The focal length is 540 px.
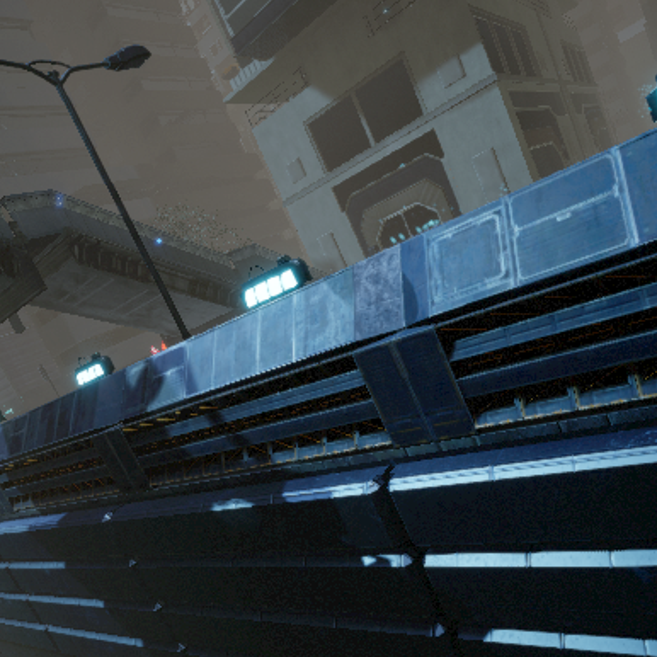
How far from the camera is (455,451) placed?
543 cm

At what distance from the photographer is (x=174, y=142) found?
47.7 metres

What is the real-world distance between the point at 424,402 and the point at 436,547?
5.13 ft

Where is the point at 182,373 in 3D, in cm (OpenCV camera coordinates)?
(-211, 69, 802)

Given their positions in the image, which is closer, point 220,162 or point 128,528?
point 128,528

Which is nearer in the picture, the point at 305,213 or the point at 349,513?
the point at 349,513

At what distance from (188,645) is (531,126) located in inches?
935

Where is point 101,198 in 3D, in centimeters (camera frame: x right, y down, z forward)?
(-1618, -913, 4072)

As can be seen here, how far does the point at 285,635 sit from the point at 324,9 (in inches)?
957

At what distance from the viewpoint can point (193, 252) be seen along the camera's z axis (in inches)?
738

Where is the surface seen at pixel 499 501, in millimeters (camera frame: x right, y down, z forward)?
(1576, 1596, 4819)

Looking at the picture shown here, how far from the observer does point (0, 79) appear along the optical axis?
3791cm

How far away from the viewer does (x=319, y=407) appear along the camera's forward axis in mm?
6563

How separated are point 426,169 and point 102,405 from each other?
1899 cm

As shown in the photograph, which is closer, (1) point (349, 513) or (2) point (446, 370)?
(2) point (446, 370)

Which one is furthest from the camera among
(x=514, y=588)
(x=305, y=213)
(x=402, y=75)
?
(x=305, y=213)

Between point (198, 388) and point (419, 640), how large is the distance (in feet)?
14.1

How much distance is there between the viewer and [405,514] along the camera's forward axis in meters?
5.50

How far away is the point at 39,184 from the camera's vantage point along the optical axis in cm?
3618

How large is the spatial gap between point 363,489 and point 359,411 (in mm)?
850

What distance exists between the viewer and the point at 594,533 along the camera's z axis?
4.40 m

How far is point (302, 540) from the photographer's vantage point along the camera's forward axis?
6.59m

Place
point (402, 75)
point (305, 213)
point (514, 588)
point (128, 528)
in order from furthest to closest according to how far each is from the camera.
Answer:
point (305, 213) > point (402, 75) > point (128, 528) > point (514, 588)
